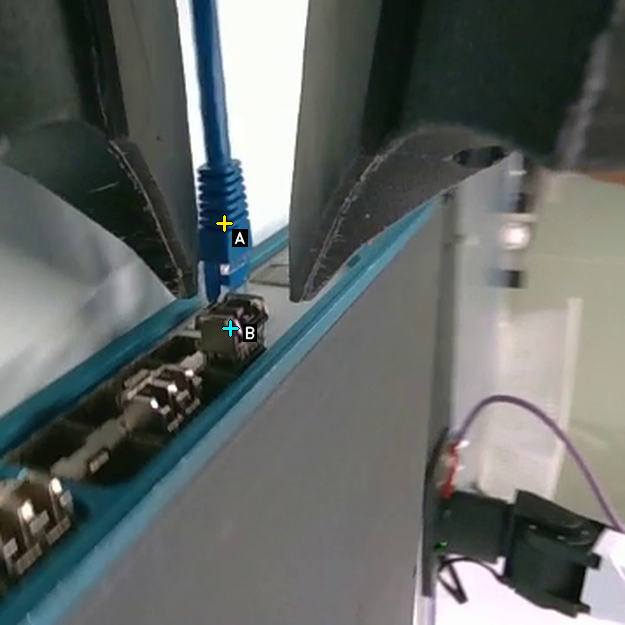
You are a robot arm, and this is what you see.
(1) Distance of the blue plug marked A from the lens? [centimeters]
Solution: The range from the camera to the blue plug marked A is 14.8 cm.
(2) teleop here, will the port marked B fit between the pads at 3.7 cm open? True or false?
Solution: True.
